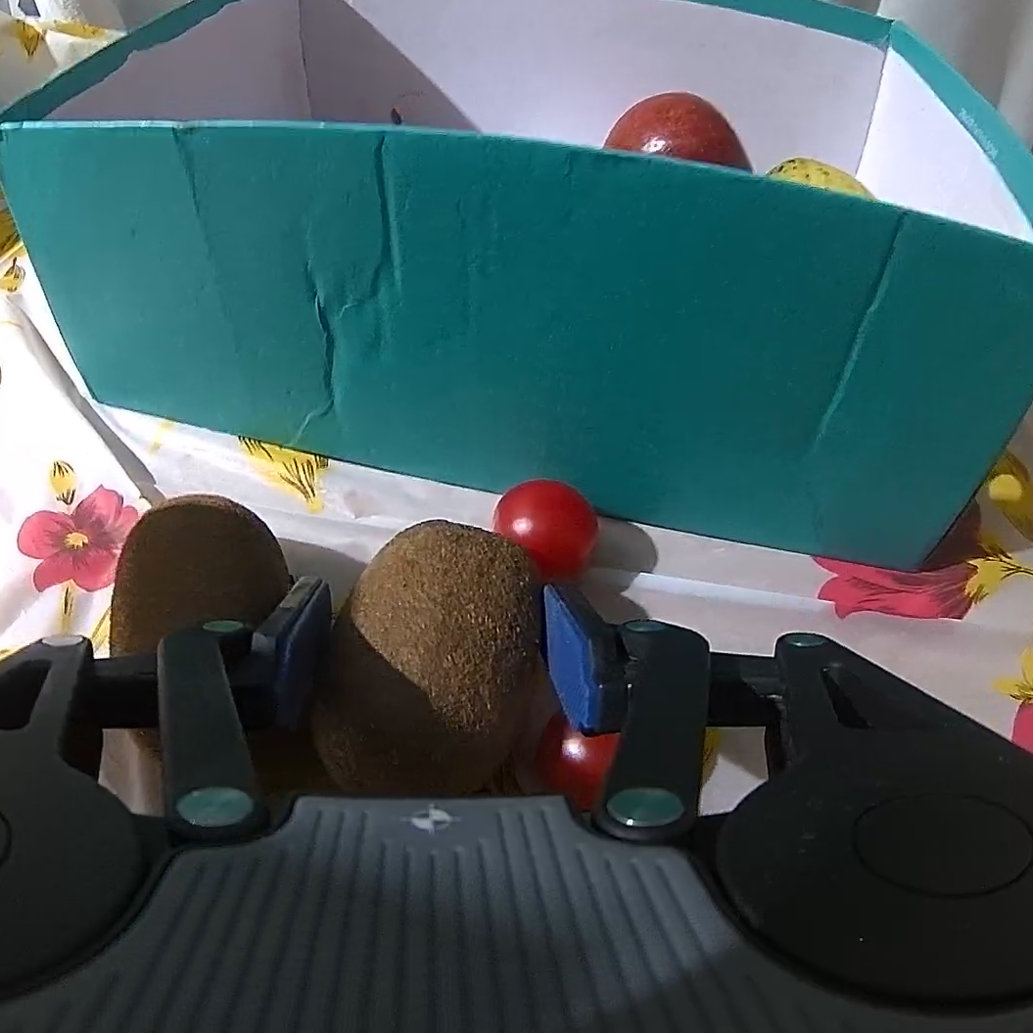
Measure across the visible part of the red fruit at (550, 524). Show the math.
Real size ~ 2.7 cm
Edge pixels: (512, 488), (589, 561)
Apparent size = sqrt((589 - 512)**2 + (561 - 488)**2) = 106 px
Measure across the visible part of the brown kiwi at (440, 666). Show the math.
Real size ~ 3.8 cm
Edge pixels: (330, 639), (536, 691)
Apparent size = sqrt((536 - 330)**2 + (691 - 639)**2) = 212 px
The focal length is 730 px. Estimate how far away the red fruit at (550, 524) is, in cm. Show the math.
Depth = focal length * real size / apparent size = 730 * 2.7 / 106 = 18.6 cm
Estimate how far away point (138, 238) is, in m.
0.178
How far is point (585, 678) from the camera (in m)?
0.097
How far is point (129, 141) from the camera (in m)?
0.155
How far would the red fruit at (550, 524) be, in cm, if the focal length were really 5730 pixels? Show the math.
Depth = focal length * real size / apparent size = 5730 * 2.7 / 106 = 146.0 cm
